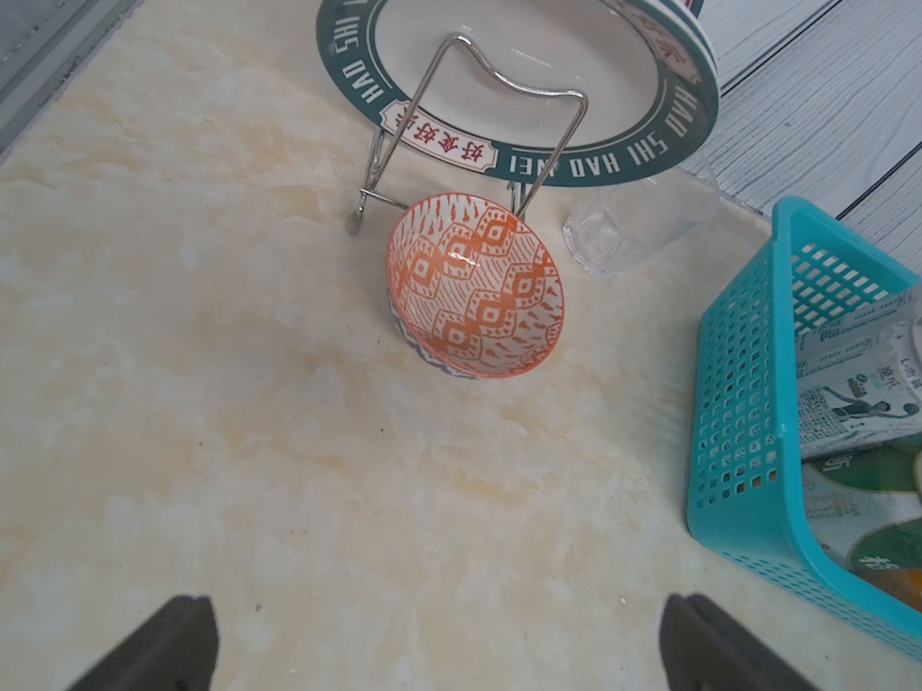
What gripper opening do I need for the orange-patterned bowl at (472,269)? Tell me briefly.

10.9 cm or so.

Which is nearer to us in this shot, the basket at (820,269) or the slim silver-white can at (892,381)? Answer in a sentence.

The slim silver-white can is nearer.

